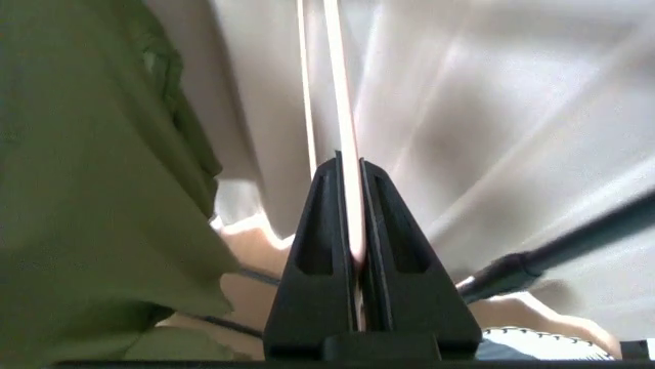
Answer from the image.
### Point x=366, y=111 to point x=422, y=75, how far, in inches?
4.1 inches

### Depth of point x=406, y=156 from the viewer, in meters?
0.572 meters

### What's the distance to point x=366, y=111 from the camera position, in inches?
19.4 inches

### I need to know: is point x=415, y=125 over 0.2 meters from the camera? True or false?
True

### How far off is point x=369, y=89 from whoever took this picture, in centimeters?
45.3 centimeters

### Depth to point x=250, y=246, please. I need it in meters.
1.122 meters

